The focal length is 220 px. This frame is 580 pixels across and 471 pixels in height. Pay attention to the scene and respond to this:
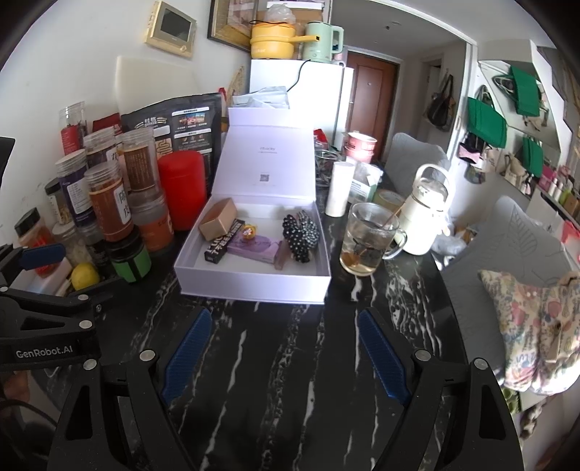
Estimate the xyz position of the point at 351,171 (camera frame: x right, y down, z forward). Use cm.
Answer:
(14.7, -16.9, 46.2)

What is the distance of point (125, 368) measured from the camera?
0.202 ft

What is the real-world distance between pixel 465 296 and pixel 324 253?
433mm

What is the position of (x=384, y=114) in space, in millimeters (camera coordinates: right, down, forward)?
(1730, -2299, 3096)

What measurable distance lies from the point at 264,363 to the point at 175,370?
0.20 meters

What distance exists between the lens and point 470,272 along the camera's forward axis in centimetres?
44.5

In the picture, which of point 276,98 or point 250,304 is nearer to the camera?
point 250,304

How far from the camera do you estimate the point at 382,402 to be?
0.688ft

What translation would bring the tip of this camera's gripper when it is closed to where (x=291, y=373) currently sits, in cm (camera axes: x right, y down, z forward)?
(0.7, 11.8, 11.4)

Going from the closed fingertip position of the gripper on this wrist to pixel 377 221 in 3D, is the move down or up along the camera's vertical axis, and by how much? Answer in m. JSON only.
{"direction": "up", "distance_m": 0.081}

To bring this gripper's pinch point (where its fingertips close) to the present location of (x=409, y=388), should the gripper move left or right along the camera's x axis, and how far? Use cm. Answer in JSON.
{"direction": "right", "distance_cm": 4.4}

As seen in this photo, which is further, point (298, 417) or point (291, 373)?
point (291, 373)

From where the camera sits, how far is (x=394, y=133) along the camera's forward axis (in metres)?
2.99

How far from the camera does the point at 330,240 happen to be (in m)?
0.46

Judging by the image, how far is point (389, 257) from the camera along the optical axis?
0.38m

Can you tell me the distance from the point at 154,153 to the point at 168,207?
0.404ft

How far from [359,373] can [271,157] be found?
460 mm

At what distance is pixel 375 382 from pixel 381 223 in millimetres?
257

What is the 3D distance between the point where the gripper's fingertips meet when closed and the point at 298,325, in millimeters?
186

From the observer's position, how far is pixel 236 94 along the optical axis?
659 mm

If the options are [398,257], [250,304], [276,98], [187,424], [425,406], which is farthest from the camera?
[276,98]

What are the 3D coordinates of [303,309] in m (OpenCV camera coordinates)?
(0.028, 0.092, 0.319)

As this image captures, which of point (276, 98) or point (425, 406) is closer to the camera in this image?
point (425, 406)

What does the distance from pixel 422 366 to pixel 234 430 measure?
8.68 inches

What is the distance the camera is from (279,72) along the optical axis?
2.745 ft

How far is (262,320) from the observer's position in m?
0.30

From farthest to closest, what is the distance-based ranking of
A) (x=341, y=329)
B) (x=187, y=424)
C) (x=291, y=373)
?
(x=341, y=329)
(x=291, y=373)
(x=187, y=424)
